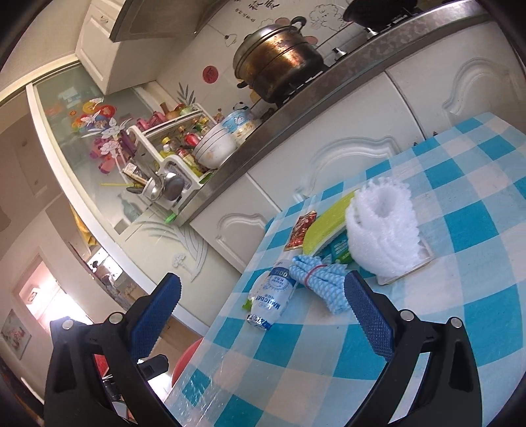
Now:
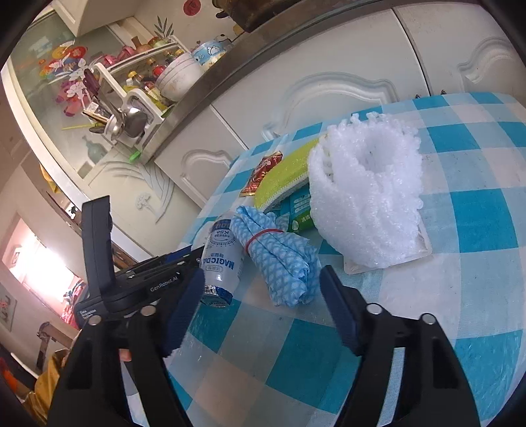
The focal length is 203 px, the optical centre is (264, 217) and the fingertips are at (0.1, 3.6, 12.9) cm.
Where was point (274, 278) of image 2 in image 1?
[329, 294]
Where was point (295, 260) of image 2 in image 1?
[340, 278]
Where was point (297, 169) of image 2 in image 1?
[335, 222]
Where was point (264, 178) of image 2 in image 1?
[306, 233]
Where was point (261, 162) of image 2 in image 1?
[299, 221]
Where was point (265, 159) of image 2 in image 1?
[302, 218]
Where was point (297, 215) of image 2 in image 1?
[338, 255]
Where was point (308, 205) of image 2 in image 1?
[346, 246]
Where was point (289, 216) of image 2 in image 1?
[332, 256]
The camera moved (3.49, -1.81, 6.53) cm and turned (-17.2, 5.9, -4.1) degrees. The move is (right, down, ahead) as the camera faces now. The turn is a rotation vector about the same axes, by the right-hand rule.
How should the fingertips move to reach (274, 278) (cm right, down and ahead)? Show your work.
In image 1: (329, 294)
Lens distortion: too large to triangulate
Depth ~ 12.8 cm
Right of the camera = (x - centre x) * depth / focal length = (274 - 264) * 12.8 / 203 = 0.6 cm
Down from the camera = (y - centre y) * depth / focal length = (278 - 217) * 12.8 / 203 = 3.8 cm
From the fingertips = (right, down, depth) - fingertips = (0.6, 3.8, 12.8) - (0.1, 3.6, 12.9) = (0.5, 0.2, -0.1) cm
If I closed now, would that point be between the fingertips? yes
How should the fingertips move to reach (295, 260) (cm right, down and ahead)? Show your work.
In image 1: (340, 278)
Lens distortion: too large to triangulate
Depth ~ 12.5 cm
Right of the camera = (x - centre x) * depth / focal length = (295 - 264) * 12.5 / 203 = 1.9 cm
Down from the camera = (y - centre y) * depth / focal length = (260 - 217) * 12.5 / 203 = 2.6 cm
From the fingertips = (right, down, depth) - fingertips = (1.9, 2.6, 12.5) - (0.1, 3.6, 12.9) = (1.8, -1.0, -0.4) cm
If I closed now, would that point be between the fingertips? maybe
